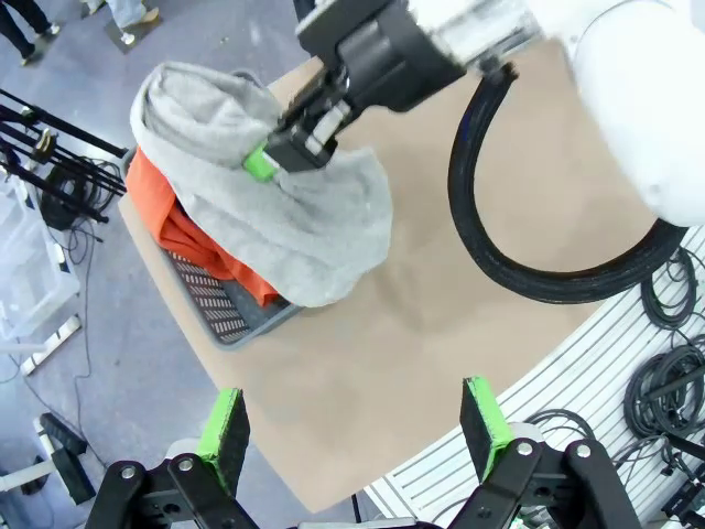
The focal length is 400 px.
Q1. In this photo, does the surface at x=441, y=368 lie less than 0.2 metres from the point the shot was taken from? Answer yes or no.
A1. No

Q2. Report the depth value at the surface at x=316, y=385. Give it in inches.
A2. Roughly 21.3 inches.

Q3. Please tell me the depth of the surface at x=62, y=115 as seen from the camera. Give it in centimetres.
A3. Around 165.4 centimetres.

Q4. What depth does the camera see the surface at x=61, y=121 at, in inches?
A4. 40.4 inches, roughly.

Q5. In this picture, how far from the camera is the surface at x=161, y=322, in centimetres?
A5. Maybe 145.9 centimetres.

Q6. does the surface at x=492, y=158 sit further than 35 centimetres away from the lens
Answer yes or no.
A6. Yes

